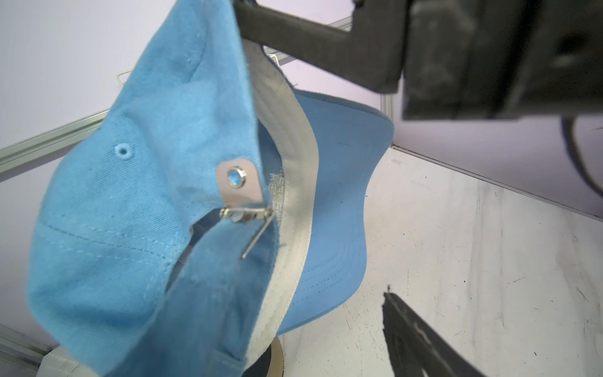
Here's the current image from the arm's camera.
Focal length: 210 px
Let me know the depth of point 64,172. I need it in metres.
0.101
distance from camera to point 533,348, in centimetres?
30.3
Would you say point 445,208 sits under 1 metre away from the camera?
Yep
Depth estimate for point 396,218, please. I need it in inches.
21.0
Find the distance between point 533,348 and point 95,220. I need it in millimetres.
523
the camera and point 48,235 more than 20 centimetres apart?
Nope
